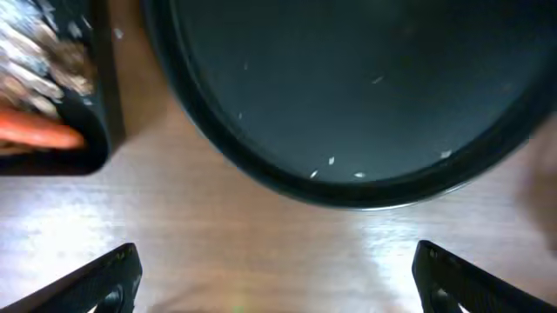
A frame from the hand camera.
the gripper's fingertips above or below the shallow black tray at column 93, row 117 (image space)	Below
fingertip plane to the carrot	12.9 centimeters
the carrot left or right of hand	Left
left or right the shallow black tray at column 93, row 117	Left
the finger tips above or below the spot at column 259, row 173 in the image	Below
